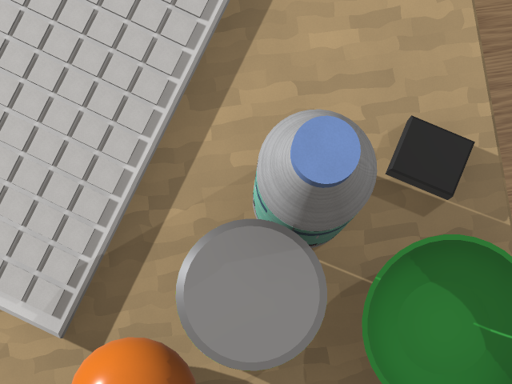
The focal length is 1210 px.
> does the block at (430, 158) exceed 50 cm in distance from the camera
yes
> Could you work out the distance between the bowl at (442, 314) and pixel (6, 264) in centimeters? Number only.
24.9
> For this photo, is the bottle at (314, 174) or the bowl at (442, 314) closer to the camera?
bottle
